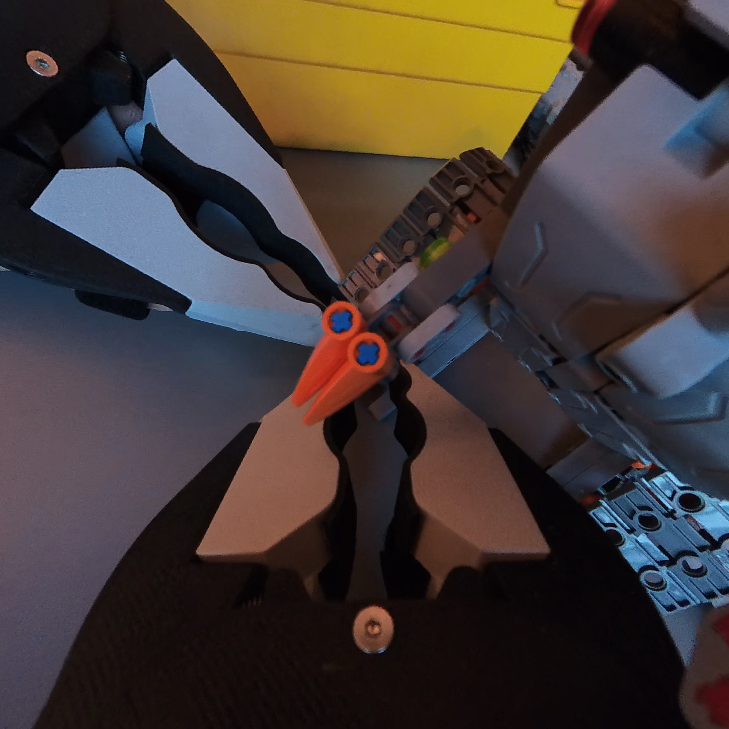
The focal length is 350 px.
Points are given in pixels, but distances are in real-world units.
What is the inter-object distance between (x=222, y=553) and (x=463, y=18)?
259 mm

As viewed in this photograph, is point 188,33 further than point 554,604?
Yes

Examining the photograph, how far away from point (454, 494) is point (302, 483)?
33 millimetres

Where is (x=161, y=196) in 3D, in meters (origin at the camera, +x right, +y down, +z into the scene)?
(-0.060, -0.050, 0.111)

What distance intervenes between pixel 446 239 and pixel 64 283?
108mm

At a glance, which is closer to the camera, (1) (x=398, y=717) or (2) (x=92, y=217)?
(1) (x=398, y=717)

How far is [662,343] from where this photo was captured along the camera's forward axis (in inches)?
1.74

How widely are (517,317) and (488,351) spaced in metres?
0.119

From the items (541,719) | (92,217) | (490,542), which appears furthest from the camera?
(92,217)

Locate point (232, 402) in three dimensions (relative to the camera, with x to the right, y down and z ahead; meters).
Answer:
(-0.060, 0.018, 0.164)

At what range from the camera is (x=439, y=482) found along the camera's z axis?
76 millimetres

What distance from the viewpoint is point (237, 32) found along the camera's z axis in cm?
18.8

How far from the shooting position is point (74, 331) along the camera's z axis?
170 mm

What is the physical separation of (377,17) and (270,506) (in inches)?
9.23

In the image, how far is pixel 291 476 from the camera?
0.079 meters

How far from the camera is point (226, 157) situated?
0.124 meters

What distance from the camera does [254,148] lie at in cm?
12.9

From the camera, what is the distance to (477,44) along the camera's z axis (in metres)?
0.202

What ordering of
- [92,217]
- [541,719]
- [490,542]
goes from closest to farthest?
[541,719]
[490,542]
[92,217]

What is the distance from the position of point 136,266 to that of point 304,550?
9.2 cm

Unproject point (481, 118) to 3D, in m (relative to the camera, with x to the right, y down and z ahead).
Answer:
(0.079, -0.163, 0.242)

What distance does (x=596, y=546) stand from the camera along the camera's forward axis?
6.1 cm
